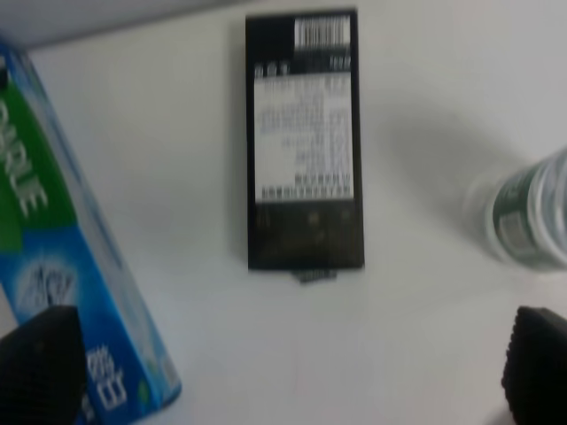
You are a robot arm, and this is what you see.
left or right of the jaws: the blue-green toothpaste box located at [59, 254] left
Give the depth of the blue-green toothpaste box relative to the camera. Round it. 30 centimeters
